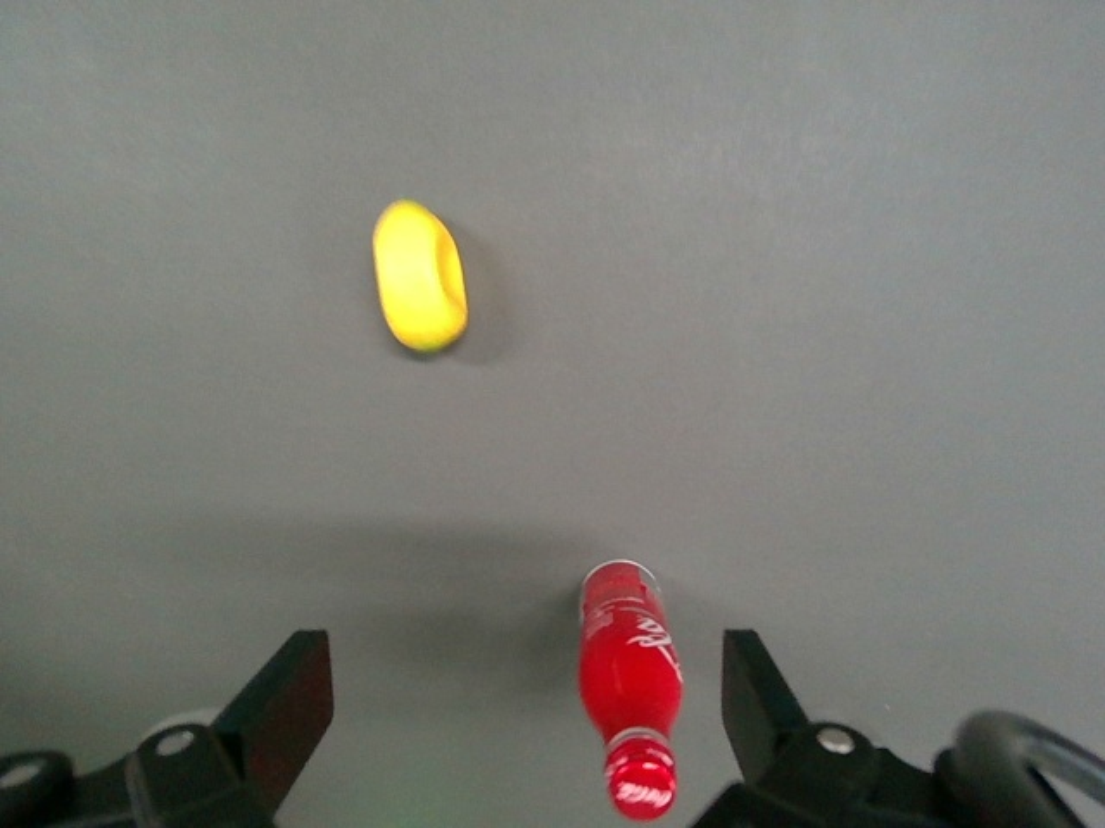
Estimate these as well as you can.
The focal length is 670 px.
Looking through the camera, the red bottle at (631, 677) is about 29.2 centimeters away.
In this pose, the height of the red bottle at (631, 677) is 19.5 centimeters.
